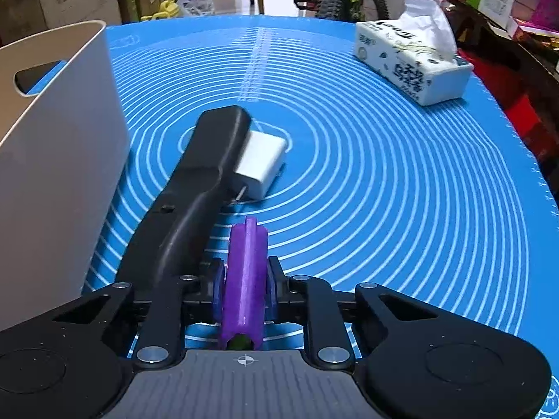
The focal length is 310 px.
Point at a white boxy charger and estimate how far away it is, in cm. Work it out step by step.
Location: (262, 163)
Opposite edges: (239, 159), (279, 172)
Apparent size = sqrt((279 - 239)^2 + (172 - 159)^2) = 42 px
Physical size: about 3.1 cm
Depth = focal length * physical size / apparent size = 310 * 3.1 / 42 = 22.9 cm
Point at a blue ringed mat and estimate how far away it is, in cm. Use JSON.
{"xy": [391, 194], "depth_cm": 21.6}
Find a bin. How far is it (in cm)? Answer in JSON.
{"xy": [21, 169], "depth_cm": 10.7}
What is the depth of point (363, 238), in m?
0.194
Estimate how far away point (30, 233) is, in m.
0.116
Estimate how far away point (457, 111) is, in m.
0.285
